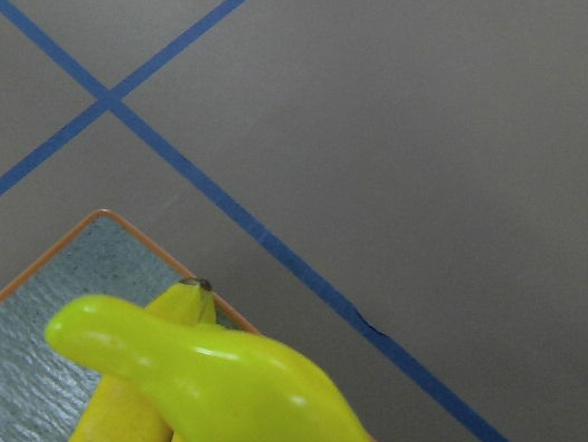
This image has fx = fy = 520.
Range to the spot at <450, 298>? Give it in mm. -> Approx. 290 millimeters.
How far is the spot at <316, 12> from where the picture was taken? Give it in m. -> Approx. 0.356 meters.
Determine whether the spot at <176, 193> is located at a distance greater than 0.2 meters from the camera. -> Yes.
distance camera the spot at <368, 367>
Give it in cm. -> Approx. 27.5 centimeters.
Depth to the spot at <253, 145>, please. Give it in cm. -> Approx. 31.8 centimeters.
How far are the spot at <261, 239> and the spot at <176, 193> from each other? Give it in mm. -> Approx. 58 millimeters.
